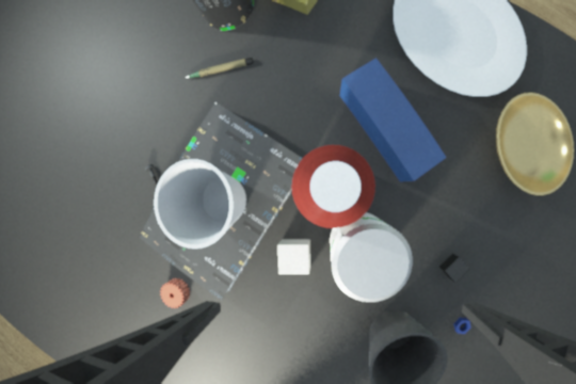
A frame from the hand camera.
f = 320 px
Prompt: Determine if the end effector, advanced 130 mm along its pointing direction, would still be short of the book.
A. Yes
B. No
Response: A

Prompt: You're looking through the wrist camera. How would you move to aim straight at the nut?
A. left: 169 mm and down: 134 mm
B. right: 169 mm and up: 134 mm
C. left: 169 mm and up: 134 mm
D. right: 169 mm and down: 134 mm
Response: D

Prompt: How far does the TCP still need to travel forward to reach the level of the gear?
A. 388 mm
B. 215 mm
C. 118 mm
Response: B

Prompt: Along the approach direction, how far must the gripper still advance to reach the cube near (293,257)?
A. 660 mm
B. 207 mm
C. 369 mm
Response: B

